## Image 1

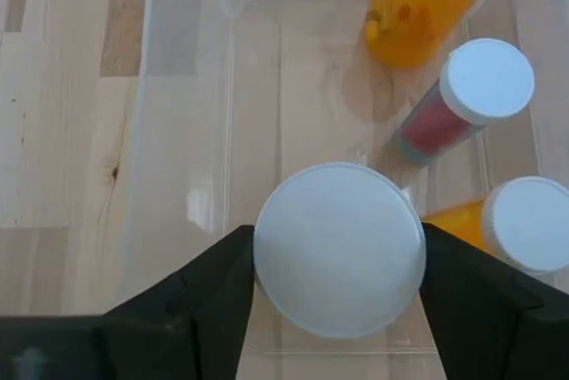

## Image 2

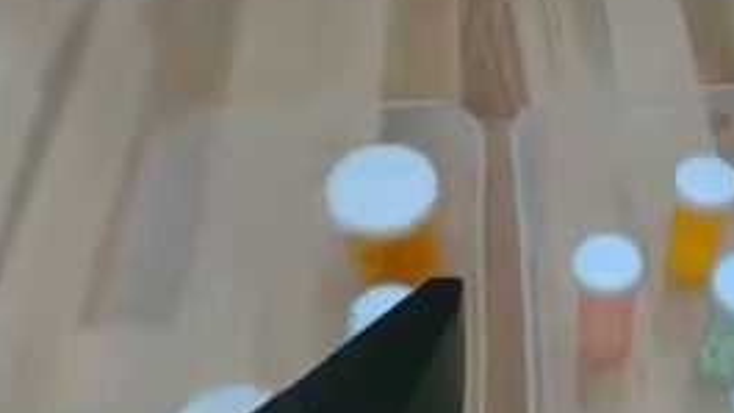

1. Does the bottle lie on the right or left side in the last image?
Right.
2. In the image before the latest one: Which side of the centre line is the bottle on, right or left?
Right.
